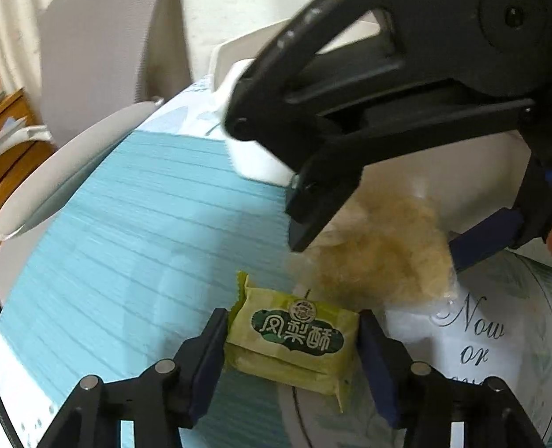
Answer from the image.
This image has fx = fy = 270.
Q: 5.9 centimetres: is the point at (261, 421) farther than that from the camera? Yes or no?
A: Yes
Q: Figure out whether the point at (372, 285) or the point at (400, 51) is nearer the camera.
A: The point at (400, 51)
Q: distance camera the point at (62, 281)
A: 13.2 centimetres
